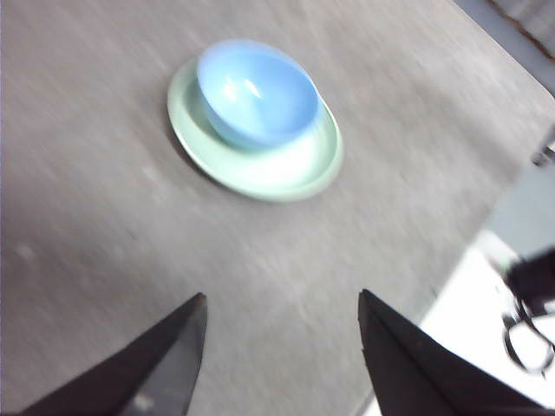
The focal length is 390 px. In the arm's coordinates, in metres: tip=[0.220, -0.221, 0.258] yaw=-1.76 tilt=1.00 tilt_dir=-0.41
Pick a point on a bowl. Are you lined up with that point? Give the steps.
Bowl: at (256, 94)
Where the gripper would land, going straight down: (190, 409)
Offset right in the image ≈ 0.032 m
Offset up in the image ≈ 0.345 m
Image right, in the arm's axes = (cos(yaw), sin(yaw)) = (cos(-1.76), sin(-1.76)) = (-0.188, -0.982)
Image up, in the arm's axes = (-sin(yaw), cos(yaw)) = (0.982, -0.188)
Move = offset right × image right + offset up × image up = 0.032 × (-0.188, -0.982) + 0.345 × (0.982, -0.188) = (0.333, -0.096) m
Target = tip + move = (0.220, -0.221) + (0.333, -0.096) = (0.553, -0.317) m
Distance to move = √(0.333² + (-0.096)²) = 0.347 m
Lined up (within 0.02 m)? 0.347 ≥ 0.02, so no
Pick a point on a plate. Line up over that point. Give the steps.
Plate: at (277, 169)
Where the gripper would land, going straight down: (190, 409)
Offset right in the image ≈ 0.064 m
Offset up in the image ≈ 0.244 m
Image right, in the arm's axes = (cos(yaw), sin(yaw)) = (cos(-1.76), sin(-1.76)) = (-0.188, -0.982)
Image up, in the arm's axes = (-sin(yaw), cos(yaw)) = (0.982, -0.188)
Move = offset right × image right + offset up × image up = 0.064 × (-0.188, -0.982) + 0.244 × (0.982, -0.188) = (0.228, -0.109) m
Target = tip + move = (0.220, -0.221) + (0.228, -0.109) = (0.448, -0.330) m
Distance to move = √(0.228² + (-0.109)²) = 0.253 m
Lined up already (within 0.02 m)? 0.253 ≥ 0.02, so no
